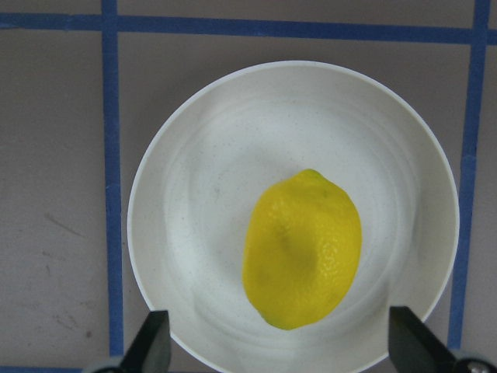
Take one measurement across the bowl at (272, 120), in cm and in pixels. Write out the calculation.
Actual span ≈ 19.6 cm
Edge pixels: (127, 216), (458, 216)
Apparent span = 458 - 127 = 331 px
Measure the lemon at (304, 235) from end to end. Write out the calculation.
Actual span ≈ 8.4 cm
Edge pixels: (282, 328), (320, 175)
Apparent span = sqrt((320 - 282)^2 + (328 - 175)^2) = 158 px
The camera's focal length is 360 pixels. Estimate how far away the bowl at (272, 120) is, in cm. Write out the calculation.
Distance = focal length * actual span / apparent span = 360 * 19.6 / 331 = 21.3 cm
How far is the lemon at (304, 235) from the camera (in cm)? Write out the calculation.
Distance = focal length * actual span / apparent span = 360 * 8.4 / 158 = 19.1 cm
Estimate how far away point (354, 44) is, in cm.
22.7
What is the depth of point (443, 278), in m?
0.222
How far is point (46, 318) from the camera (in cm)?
24.9
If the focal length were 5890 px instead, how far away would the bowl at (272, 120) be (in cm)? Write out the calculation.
Distance = focal length * actual span / apparent span = 5890 * 19.6 / 331 = 348.8 cm
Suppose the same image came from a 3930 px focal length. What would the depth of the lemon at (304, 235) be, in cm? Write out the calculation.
Distance = focal length * actual span / apparent span = 3930 * 8.4 / 158 = 208.9 cm
